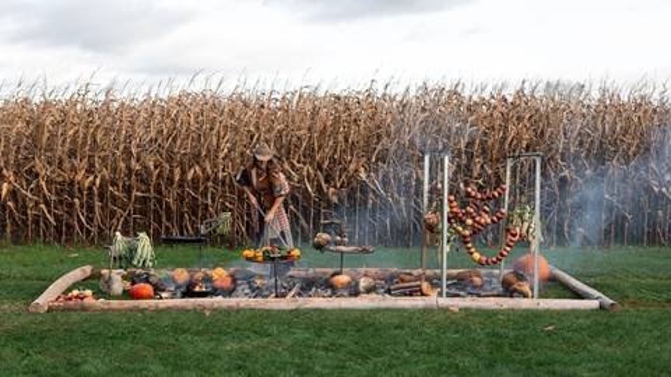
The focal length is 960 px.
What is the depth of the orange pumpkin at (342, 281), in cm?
1032.0
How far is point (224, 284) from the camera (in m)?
10.29
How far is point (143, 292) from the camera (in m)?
9.98
